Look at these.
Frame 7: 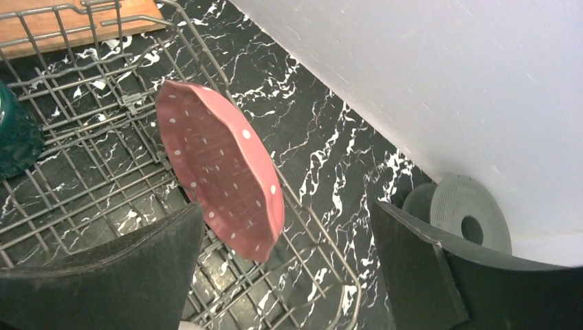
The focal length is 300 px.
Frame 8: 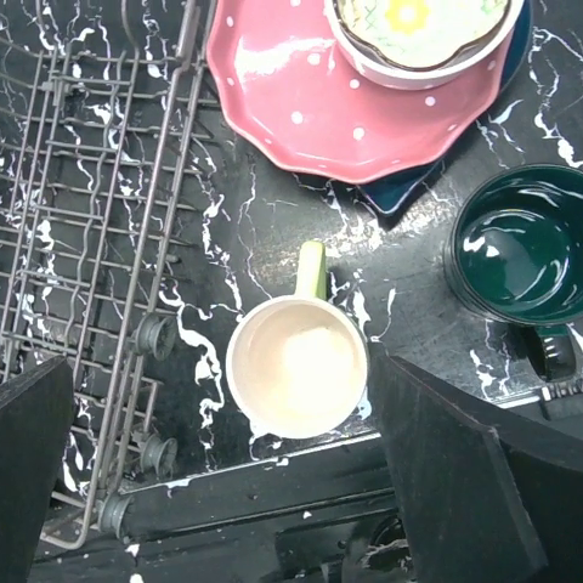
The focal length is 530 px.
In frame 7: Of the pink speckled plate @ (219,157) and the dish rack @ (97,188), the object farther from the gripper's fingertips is the dish rack.
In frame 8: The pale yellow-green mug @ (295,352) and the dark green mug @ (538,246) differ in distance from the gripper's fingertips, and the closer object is the pale yellow-green mug.
